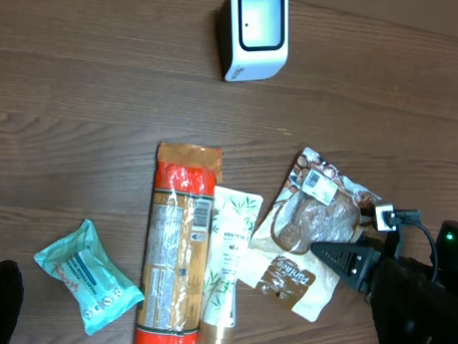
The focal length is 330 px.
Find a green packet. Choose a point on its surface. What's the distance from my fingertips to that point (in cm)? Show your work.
Where the fingertips would meet: at (186, 279), depth ≈ 9.5 cm
Green packet: at (74, 262), depth ≈ 40.3 cm
Forward = object depth - fingertip depth = 40.3 - 9.5 = 30.8 cm
Right of the fingertips ≈ -14.2 cm
Down from the fingertips ≈ 8.8 cm
Total distance = sqrt(forward^2 + right^2 + down^2) = sqrt(30.8^2 + (-14.2)^2 + 8.8^2) = 35.0 cm
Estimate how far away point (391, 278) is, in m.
0.075
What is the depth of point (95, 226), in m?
0.450
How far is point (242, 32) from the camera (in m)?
0.457
